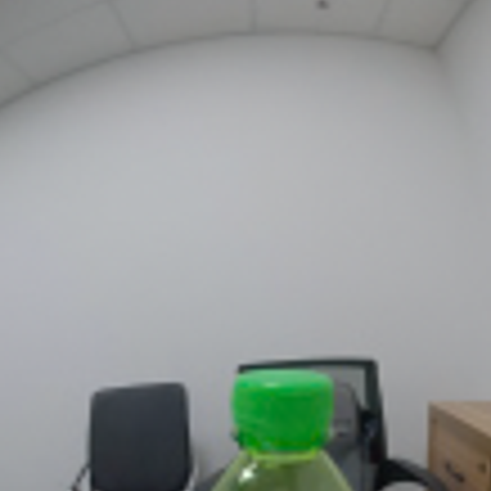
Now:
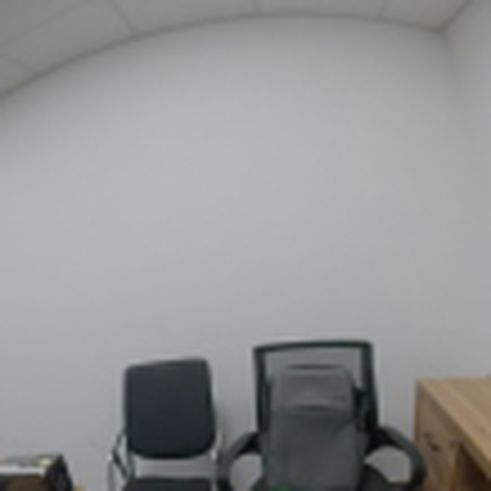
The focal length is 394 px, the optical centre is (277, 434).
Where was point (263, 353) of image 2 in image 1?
[249, 371]
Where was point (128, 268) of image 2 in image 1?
[105, 284]
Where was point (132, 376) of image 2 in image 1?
[100, 401]
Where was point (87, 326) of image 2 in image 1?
[58, 348]
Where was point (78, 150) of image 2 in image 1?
[66, 161]
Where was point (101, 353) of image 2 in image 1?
[71, 379]
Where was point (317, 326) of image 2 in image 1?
[312, 352]
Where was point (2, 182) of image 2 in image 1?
out of view
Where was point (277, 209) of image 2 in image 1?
[268, 222]
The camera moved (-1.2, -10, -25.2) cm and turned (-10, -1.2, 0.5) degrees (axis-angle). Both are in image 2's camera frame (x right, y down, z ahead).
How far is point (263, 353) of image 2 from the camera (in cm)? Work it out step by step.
Same point in image 1: (249, 371)
Lens distortion: small
Without the rotation = (249, 371) rotated by (10, 1.2, -0.5) degrees = (255, 298)
Shift in y = 298 − 353 = -55 px
Pixels from centre = 298 − 434 = -136 px
Depth = (focal length × move down − pixels from centre × move ahead) ÷ shift = (394 × (-10) − (-136) × (-25.2)) ÷ (-55) = (-3940 − 3427.2) ÷ (-55) = -7367.2 ÷ (-55) = 133.9 cm
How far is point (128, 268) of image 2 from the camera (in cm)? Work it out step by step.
Same point in image 1: (105, 284)
Lens distortion: too large to triangulate
Estimated depth ≈ 152.5 cm
